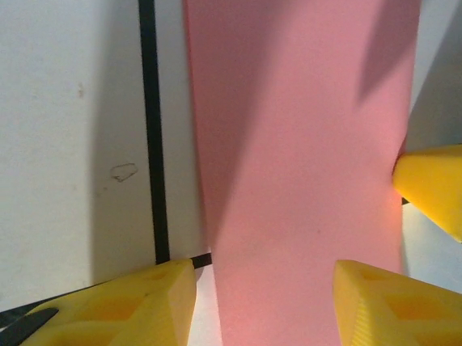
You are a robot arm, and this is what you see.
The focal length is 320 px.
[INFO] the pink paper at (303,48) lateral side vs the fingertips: Right
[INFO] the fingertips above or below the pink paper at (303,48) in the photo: Below
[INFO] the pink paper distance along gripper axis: 0.041m
